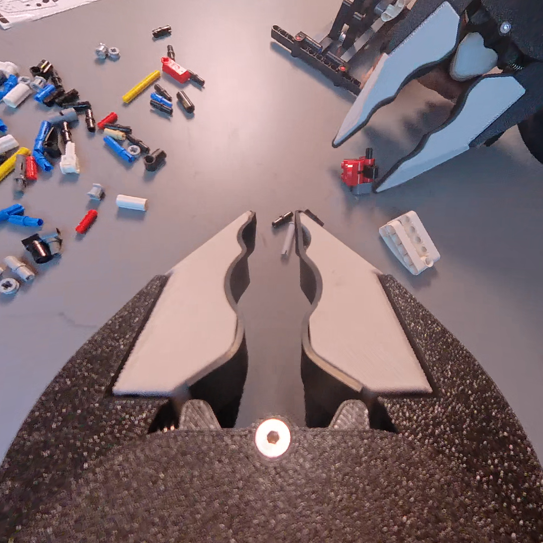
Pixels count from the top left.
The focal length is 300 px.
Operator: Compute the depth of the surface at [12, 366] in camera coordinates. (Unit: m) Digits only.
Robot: 0.149
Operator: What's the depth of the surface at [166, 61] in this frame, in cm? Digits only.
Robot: 22.0
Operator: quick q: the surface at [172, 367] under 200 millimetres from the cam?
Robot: Yes.
